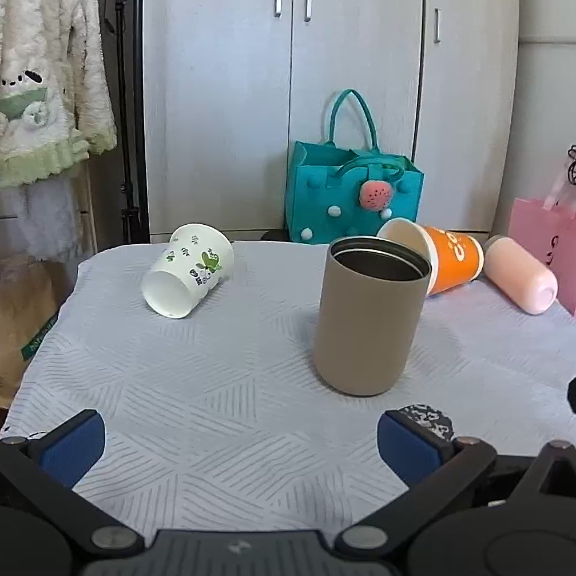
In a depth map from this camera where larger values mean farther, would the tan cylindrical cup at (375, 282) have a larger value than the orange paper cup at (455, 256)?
no
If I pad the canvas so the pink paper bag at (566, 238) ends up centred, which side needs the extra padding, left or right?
right
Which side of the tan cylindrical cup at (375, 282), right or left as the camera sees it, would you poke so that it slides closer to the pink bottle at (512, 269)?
left
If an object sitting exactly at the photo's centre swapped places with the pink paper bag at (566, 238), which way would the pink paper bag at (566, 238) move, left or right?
left
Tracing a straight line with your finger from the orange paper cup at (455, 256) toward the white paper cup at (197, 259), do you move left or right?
left
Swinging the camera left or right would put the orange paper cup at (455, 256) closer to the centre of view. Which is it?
right
